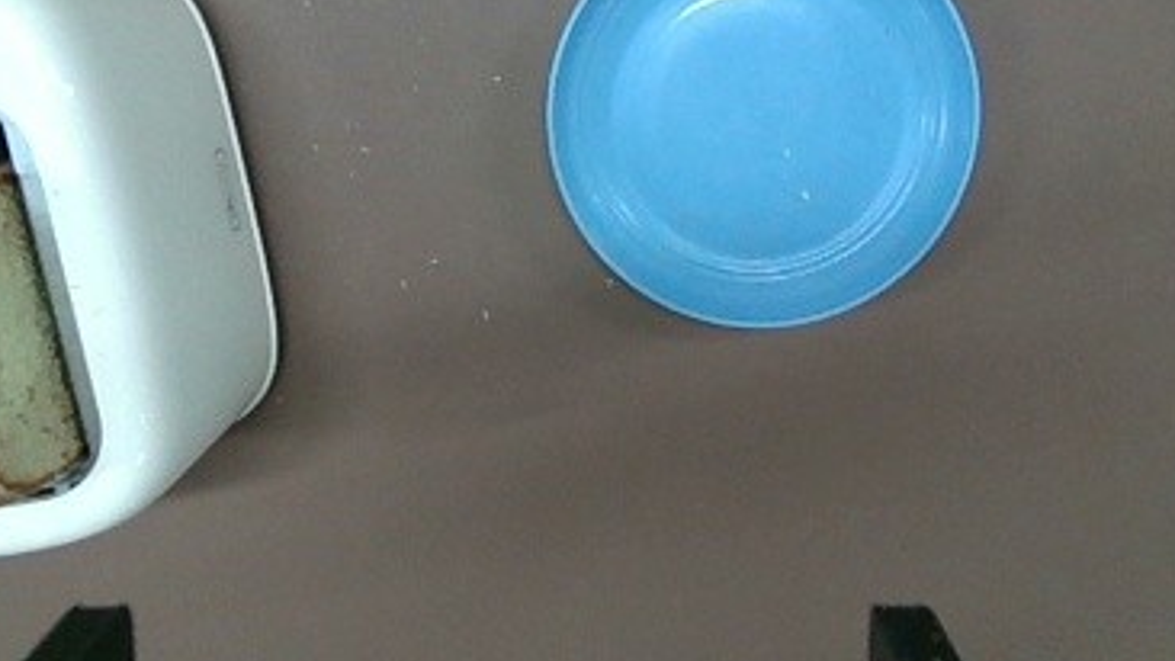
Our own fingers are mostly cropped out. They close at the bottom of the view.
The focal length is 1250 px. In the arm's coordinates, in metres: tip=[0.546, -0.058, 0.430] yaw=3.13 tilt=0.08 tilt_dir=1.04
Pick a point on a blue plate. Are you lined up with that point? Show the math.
Blue plate: at (762, 107)
Where the gripper would land: (599, 151)
Offset right in the picture: about 0.077 m
Offset up in the picture: about 0.019 m
Picture right, in the arm's axes = (cos(yaw), sin(yaw)) = (cos(3.13), sin(3.13)) = (-1.000, 0.012)
Picture up, in the arm's axes = (-sin(yaw), cos(yaw)) = (-0.012, -1.000)
Move = offset right * picture right + offset up * picture up = 0.077 * (-1.000, 0.012) + 0.019 * (-0.012, -1.000) = (-0.077, -0.018) m
Target = tip + move = (0.546, -0.058) + (-0.077, -0.018) = (0.469, -0.076) m
Length of the move = sqrt((-0.077)^2 + (-0.018)^2) = 0.079 m
Lined up (within 0.02 m)? 0.079 >= 0.02, so no
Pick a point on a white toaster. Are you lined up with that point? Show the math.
White toaster: at (142, 181)
Where the gripper would land: (599, 151)
Offset right in the picture: about -0.171 m
Offset up in the picture: about 0.009 m (as if seen from straight overhead; perspective puts the point's pixel below the landing spot)
Picture right, in the arm's axes = (cos(yaw), sin(yaw)) = (cos(3.13), sin(3.13)) = (-1.000, 0.012)
Picture up, in the arm's axes = (-sin(yaw), cos(yaw)) = (-0.012, -1.000)
Move = offset right * picture right + offset up * picture up = -0.171 * (-1.000, 0.012) + 0.009 * (-0.012, -1.000) = (0.171, -0.011) m
Target = tip + move = (0.546, -0.058) + (0.171, -0.011) = (0.717, -0.069) m
Length of the move = sqrt(0.171^2 + (-0.011)^2) = 0.171 m
Lined up (within 0.02 m)? 0.171 >= 0.02, so no
